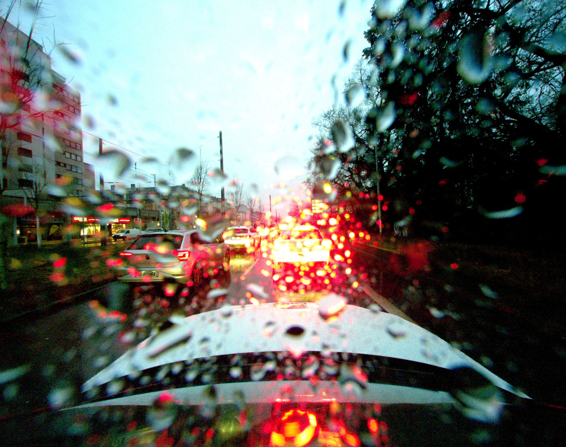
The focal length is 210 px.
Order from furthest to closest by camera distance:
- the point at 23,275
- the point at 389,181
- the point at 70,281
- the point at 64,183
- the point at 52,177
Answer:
the point at 64,183, the point at 52,177, the point at 389,181, the point at 23,275, the point at 70,281

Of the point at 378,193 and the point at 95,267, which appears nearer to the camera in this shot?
the point at 95,267

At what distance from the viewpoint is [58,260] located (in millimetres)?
10065

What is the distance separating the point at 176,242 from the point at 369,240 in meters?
10.4

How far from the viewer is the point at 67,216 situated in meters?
36.5

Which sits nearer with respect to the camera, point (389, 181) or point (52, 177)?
point (389, 181)

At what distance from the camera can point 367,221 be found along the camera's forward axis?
1683 centimetres

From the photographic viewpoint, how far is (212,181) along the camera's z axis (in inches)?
585

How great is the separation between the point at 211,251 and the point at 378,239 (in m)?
8.40

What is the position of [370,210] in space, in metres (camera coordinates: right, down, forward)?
(6.15, -0.82, 15.58)

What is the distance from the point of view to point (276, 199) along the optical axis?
20.4ft

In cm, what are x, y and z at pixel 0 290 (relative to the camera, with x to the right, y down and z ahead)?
(-695, 163, 515)

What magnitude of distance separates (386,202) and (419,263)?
693cm

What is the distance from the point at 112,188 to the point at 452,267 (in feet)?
132

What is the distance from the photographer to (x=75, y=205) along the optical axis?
36321mm

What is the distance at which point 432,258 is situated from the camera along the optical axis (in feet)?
22.4

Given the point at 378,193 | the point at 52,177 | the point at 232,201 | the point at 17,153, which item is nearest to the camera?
the point at 17,153

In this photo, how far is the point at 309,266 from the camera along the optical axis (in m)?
6.14

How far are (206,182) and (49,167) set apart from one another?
5018 cm

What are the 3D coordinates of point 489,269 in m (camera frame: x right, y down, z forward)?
(4.65, 1.06, 4.85)

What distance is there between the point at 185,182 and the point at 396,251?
13.2 meters

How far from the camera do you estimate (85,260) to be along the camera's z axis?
9.76 metres

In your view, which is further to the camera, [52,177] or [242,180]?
[52,177]
